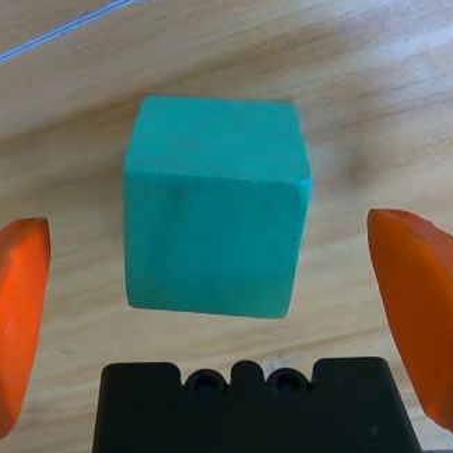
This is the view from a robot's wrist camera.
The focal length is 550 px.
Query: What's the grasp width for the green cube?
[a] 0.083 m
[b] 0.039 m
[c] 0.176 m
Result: b
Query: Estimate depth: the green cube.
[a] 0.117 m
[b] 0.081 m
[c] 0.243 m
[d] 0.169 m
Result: a
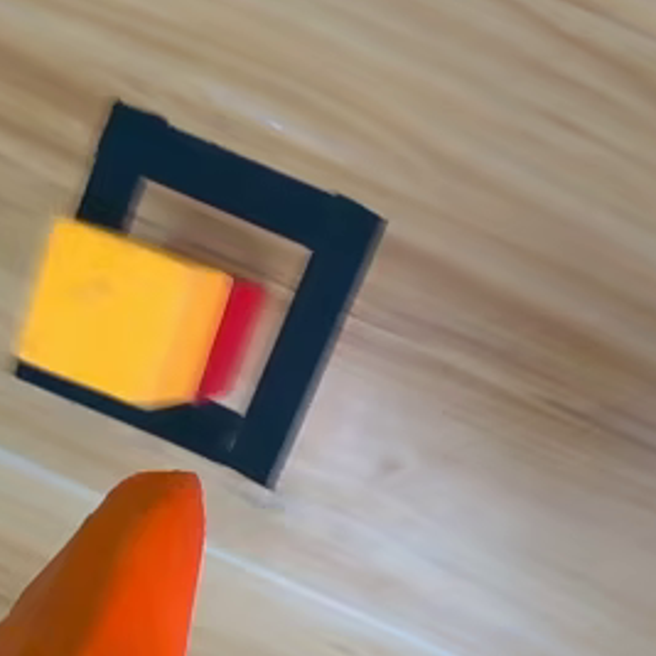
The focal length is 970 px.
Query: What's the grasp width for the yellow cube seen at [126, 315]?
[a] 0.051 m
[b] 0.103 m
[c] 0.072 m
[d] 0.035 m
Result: a
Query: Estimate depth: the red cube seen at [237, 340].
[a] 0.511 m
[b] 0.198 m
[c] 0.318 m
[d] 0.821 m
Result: c
